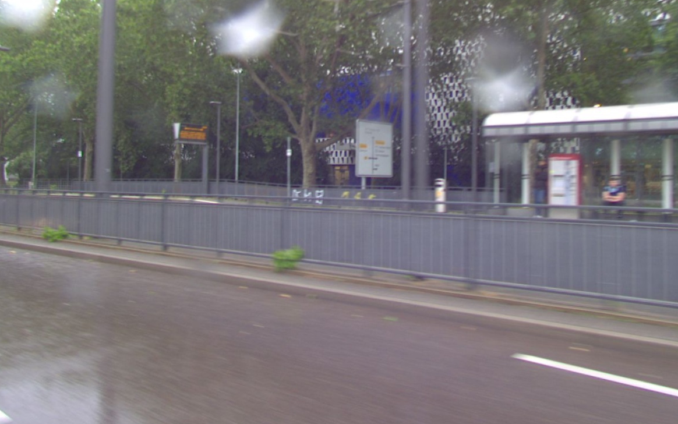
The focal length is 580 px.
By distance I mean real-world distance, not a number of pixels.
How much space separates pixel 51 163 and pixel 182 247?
80.1m

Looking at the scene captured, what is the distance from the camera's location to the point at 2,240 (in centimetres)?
1243

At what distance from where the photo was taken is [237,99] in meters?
48.3

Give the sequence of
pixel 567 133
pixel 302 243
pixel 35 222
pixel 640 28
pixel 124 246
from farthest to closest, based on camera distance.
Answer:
pixel 640 28 → pixel 567 133 → pixel 35 222 → pixel 124 246 → pixel 302 243

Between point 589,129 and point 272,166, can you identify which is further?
point 272,166

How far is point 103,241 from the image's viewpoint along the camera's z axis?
36.7ft

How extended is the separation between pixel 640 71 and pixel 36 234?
2896cm

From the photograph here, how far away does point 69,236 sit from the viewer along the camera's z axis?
1208 cm

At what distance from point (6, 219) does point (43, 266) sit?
226 centimetres

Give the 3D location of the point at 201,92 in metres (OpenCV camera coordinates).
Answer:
(-8.95, -7.62, 37.67)

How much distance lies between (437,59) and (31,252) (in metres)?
44.4

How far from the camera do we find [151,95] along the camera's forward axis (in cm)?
4599

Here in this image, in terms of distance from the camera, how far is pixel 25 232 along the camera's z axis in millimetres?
13110

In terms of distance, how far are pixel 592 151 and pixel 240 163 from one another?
42.8m

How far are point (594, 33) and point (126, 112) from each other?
1585 inches

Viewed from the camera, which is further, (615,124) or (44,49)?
(44,49)

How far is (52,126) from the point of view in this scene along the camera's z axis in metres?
68.6

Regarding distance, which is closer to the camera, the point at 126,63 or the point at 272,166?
the point at 126,63

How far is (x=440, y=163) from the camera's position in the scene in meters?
46.2

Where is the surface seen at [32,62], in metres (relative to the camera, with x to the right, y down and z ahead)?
(-25.84, -12.29, 48.76)

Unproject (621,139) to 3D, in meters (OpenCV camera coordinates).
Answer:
(8.44, -2.11, 17.06)

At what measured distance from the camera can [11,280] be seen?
1373 centimetres

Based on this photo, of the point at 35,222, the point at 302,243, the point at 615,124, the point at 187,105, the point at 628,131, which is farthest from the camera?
the point at 187,105
